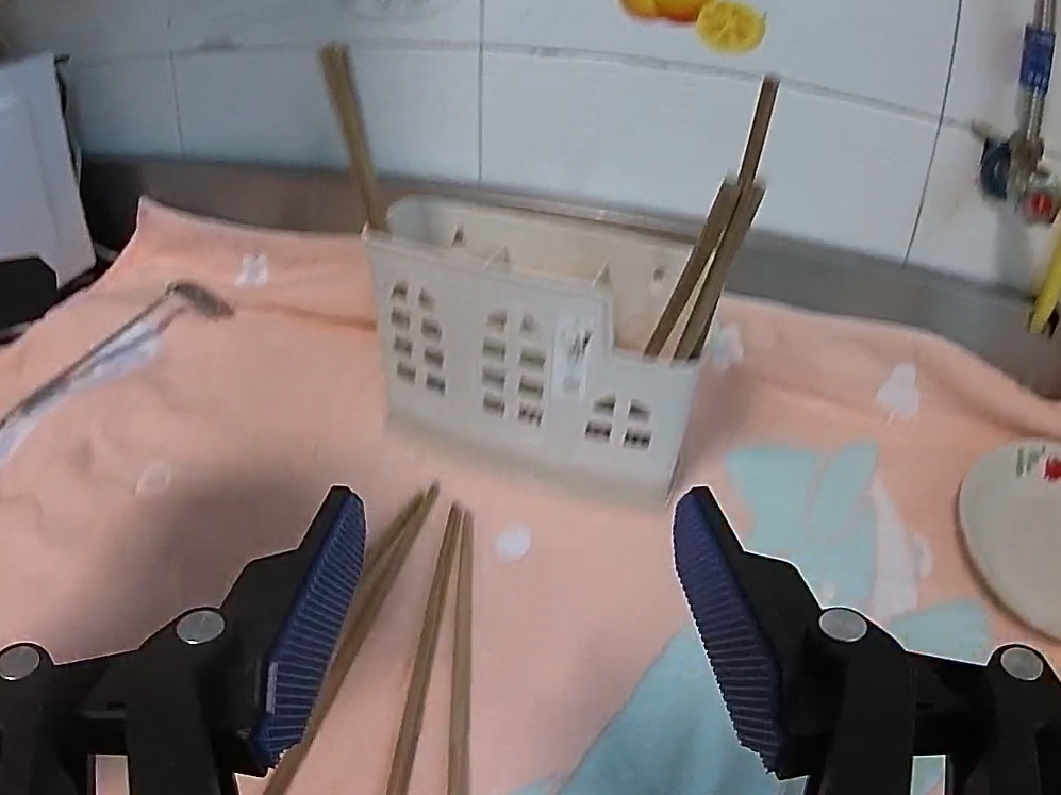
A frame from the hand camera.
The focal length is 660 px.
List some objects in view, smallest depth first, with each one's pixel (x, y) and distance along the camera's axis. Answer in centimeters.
- wooden chopstick: [708, 239]; 23.6 cm
- wooden chopstick: [695, 330]; 29.5 cm
- wooden chopstick: [334, 60]; 30.4 cm
- white plastic container: [521, 336]; 34.1 cm

